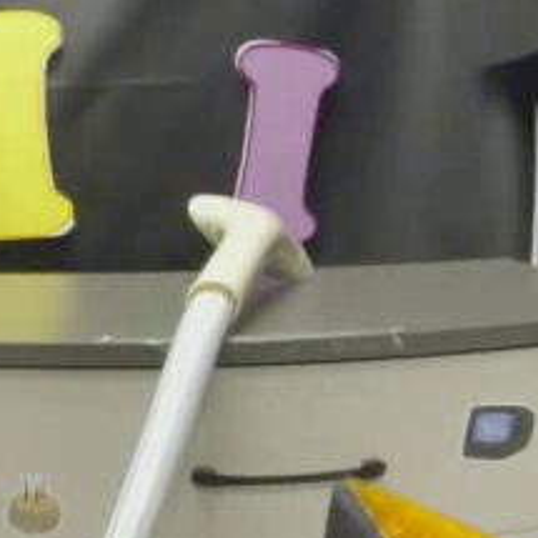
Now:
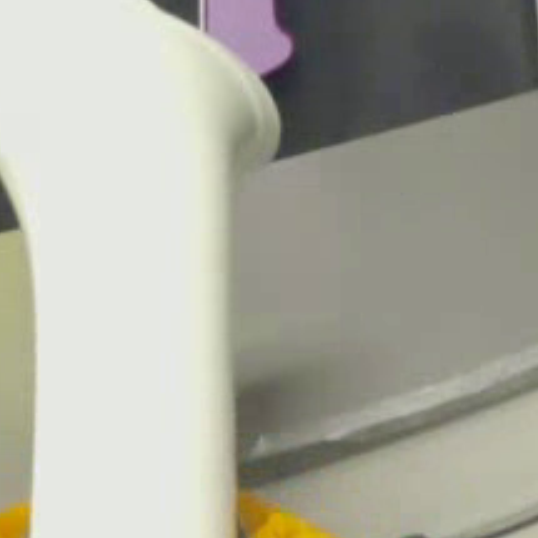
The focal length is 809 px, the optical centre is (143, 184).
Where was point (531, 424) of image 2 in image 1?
[296, 397]
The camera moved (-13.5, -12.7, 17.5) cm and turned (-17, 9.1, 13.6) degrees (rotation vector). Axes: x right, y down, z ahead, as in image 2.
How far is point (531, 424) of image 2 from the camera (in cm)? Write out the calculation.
Same point in image 1: (296, 397)
Lens distortion: too large to triangulate
Depth by eye ≈ 29.1 cm
